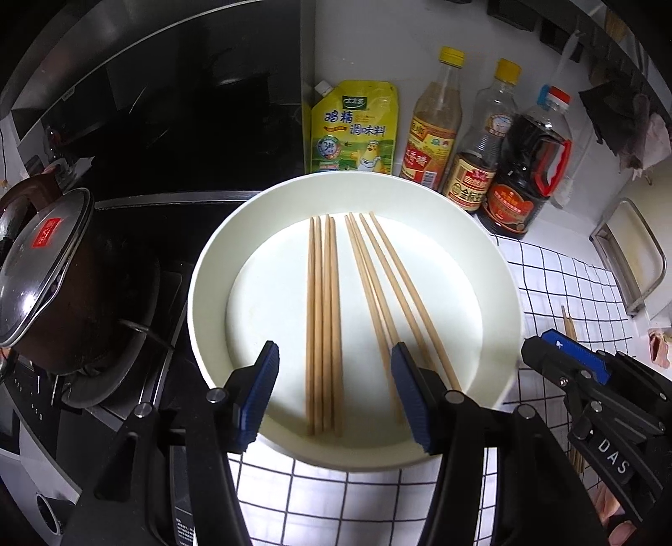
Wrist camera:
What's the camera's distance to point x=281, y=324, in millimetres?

Around 231 millimetres

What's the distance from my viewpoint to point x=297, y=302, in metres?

Around 0.245 metres

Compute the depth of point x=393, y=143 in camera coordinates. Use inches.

Around 13.1 inches

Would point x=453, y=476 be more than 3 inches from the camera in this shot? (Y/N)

N

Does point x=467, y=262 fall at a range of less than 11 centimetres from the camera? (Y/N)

N

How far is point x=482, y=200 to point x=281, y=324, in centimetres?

Around 34.5 centimetres

